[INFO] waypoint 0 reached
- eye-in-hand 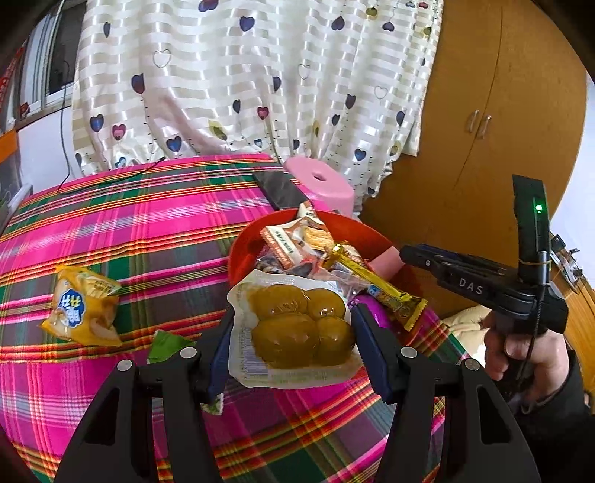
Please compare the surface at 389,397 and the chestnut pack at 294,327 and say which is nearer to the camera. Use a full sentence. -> Comparing how far the surface at 389,397 and the chestnut pack at 294,327 are from the camera, the nearer is the surface at 389,397.
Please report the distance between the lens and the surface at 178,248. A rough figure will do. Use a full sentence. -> Measured from the camera, the surface at 178,248 is 0.28 metres away.
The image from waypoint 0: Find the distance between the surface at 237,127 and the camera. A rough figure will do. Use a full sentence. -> From the lens, the surface at 237,127 is about 0.60 metres away.
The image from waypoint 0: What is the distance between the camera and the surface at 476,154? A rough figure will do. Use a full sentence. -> The depth of the surface at 476,154 is 0.58 metres.
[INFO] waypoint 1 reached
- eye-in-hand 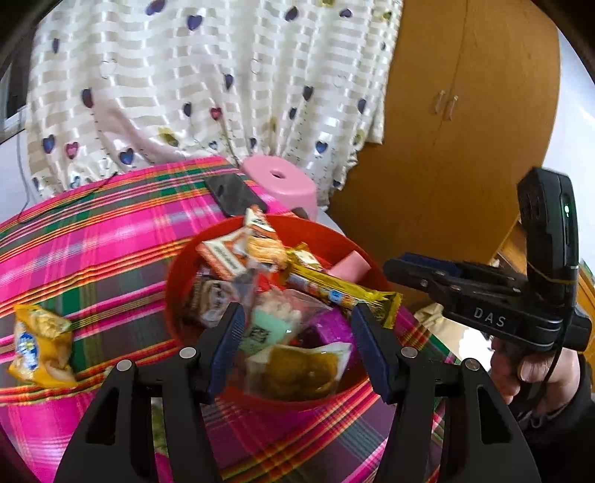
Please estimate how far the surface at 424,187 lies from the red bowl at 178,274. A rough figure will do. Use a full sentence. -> The estimated distance from the red bowl at 178,274 to the surface at 424,187 is 0.85 metres.
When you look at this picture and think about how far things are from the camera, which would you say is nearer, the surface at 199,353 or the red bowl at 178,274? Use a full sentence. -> Of the surface at 199,353 and the red bowl at 178,274, the one in front from the camera's view is the surface at 199,353.
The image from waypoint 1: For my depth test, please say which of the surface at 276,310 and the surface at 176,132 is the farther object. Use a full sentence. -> From the camera's viewpoint, the farther of the surface at 276,310 and the surface at 176,132 is the surface at 176,132.
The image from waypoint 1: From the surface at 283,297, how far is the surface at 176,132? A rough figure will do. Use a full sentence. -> The surface at 176,132 lies at a distance from the surface at 283,297 of about 0.57 metres.
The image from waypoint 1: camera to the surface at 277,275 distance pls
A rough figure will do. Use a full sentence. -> In camera coordinates, the surface at 277,275 has a depth of 0.22 metres.
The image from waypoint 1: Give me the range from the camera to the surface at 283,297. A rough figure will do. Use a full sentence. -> The depth of the surface at 283,297 is 0.18 metres.
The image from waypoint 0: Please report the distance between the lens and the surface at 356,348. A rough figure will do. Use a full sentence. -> In camera coordinates, the surface at 356,348 has a depth of 0.11 metres.
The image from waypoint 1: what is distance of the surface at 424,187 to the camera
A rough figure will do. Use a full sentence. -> The picture puts the surface at 424,187 at a depth of 0.75 metres.
